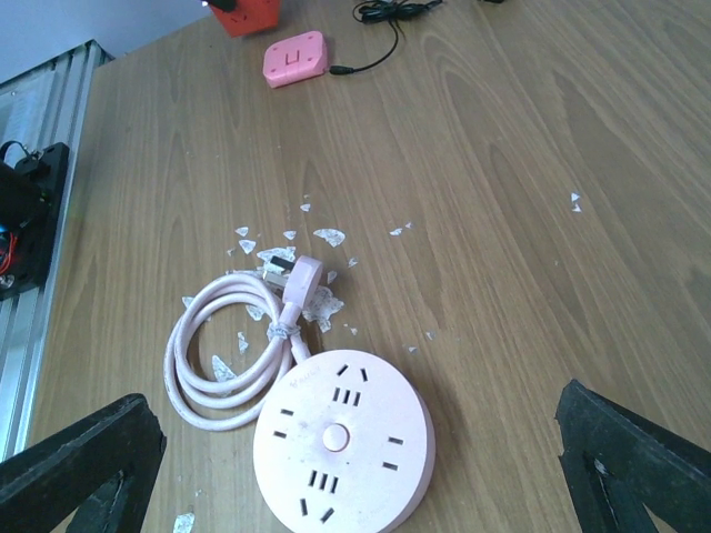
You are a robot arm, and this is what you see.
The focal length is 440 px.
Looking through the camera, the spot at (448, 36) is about 16.1 inches away.
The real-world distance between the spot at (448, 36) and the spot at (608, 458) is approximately 16.6 inches.
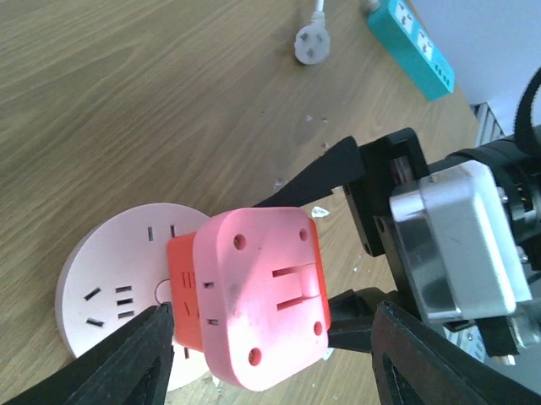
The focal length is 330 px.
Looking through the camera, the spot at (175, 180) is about 8.9 inches away.
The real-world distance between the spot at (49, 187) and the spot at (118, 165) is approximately 1.6 inches.
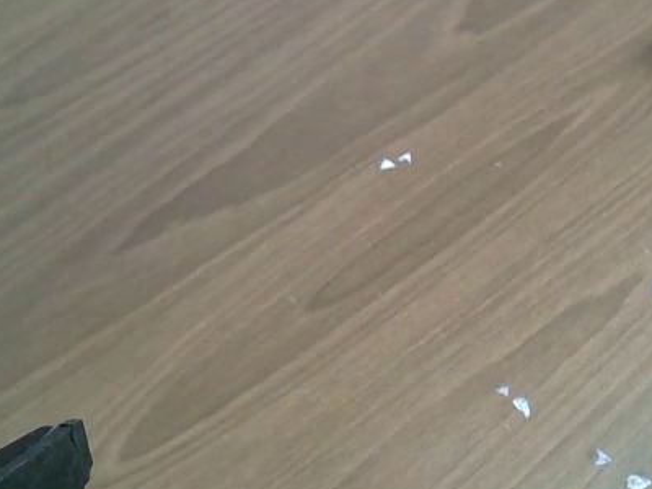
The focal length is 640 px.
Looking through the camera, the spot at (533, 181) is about 11.6 inches away.
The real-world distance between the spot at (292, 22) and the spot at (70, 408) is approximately 8.0 inches.
